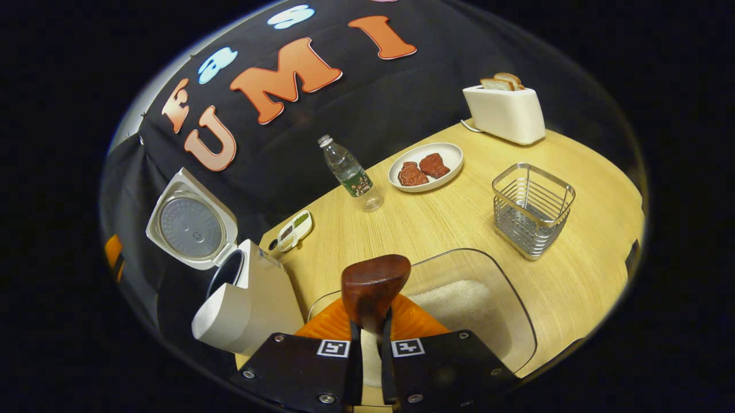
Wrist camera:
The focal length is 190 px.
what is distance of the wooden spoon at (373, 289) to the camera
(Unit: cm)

7.1 cm

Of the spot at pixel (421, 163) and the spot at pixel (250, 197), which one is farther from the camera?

The spot at pixel (250, 197)

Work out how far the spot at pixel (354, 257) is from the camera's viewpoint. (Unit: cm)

38.8 cm

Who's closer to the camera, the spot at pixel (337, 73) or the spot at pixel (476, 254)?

The spot at pixel (476, 254)

